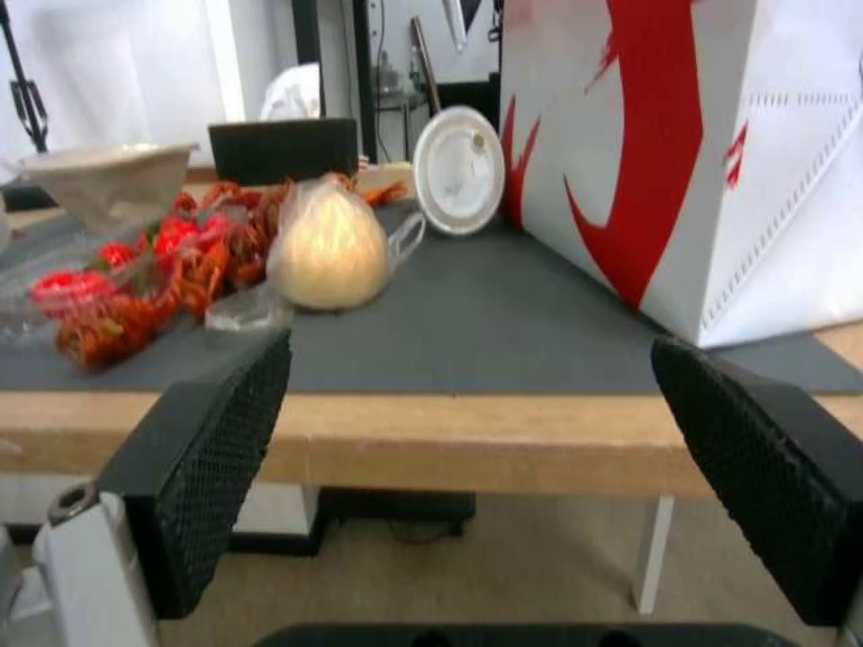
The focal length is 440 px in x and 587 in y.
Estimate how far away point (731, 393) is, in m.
0.09
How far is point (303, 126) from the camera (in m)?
0.72
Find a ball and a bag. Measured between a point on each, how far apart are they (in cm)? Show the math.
Ball: at (327, 248), depth ≈ 29.8 cm
Bag: at (684, 153), depth ≈ 22.8 cm
Gap across the image ≈ 20.7 cm
Depth gap = 29.8 − 22.8 = 7.0 cm
Straight-line distance = √(gap across the image² + depth gap²) = √(20.7² + 7.0²) = 21.9 cm
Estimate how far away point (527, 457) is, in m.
0.19
